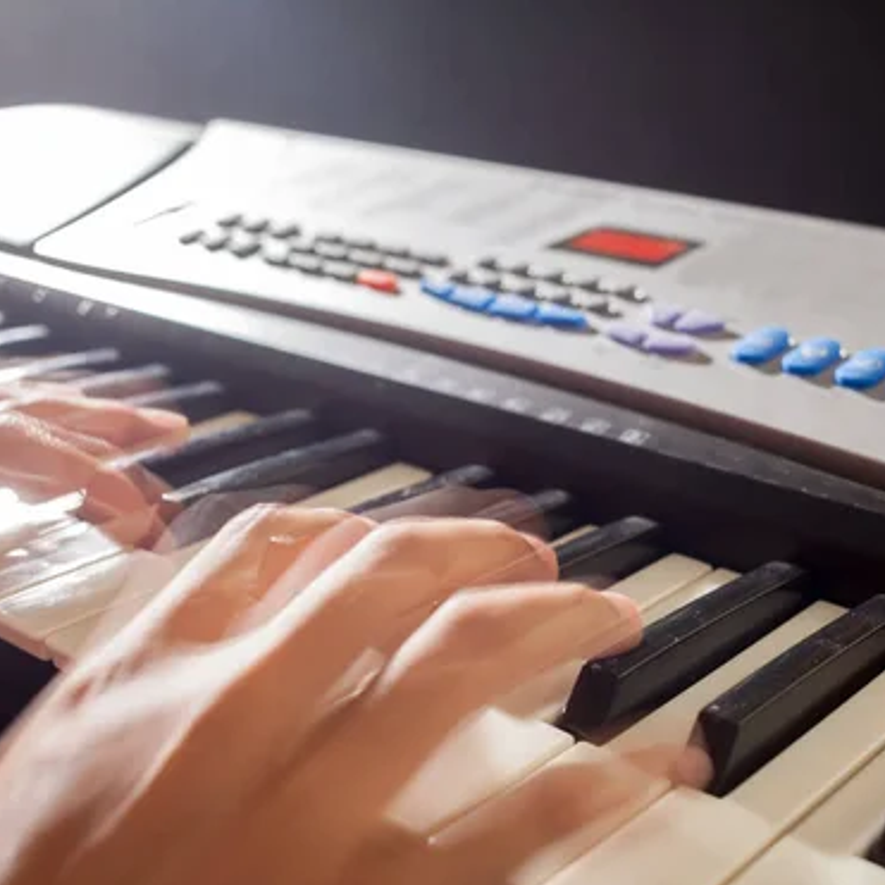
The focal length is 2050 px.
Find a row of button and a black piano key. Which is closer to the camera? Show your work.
Row of button: pixel (874, 370), depth: about 62.8 cm
Black piano key: pixel (685, 647), depth: about 56.1 cm
Compare the depths: 56.1 < 62.8
Closer: black piano key
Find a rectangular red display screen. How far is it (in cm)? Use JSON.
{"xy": [628, 246], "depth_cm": 75.2}
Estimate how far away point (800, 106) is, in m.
0.821
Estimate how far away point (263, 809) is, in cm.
49.9
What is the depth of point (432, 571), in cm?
55.1
